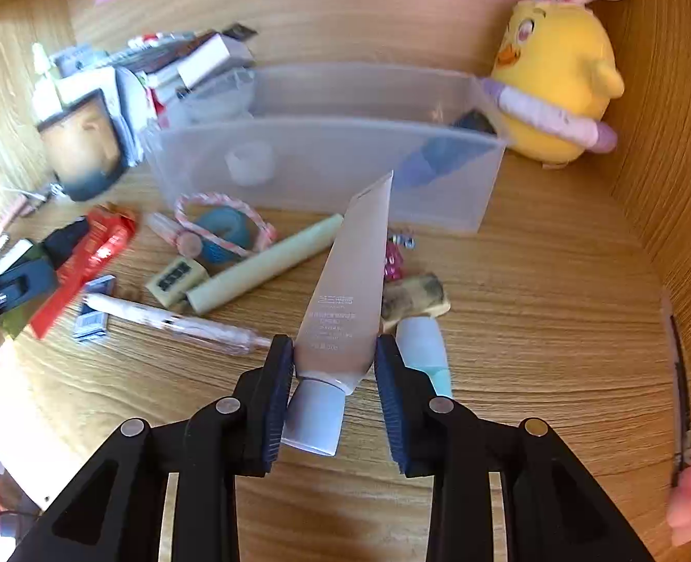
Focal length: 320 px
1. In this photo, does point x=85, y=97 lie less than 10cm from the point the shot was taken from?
no
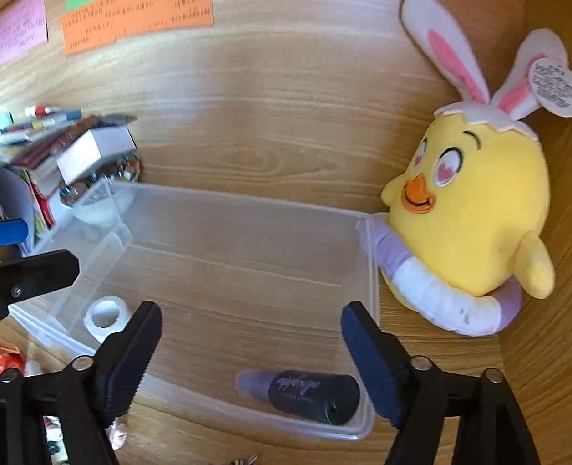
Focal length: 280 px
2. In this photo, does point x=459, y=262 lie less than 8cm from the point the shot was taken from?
no
